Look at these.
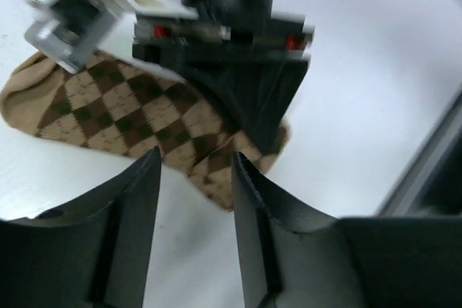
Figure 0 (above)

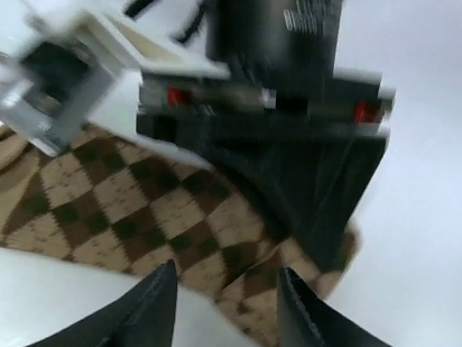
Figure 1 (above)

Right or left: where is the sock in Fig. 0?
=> left
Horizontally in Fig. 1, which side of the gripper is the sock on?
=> left
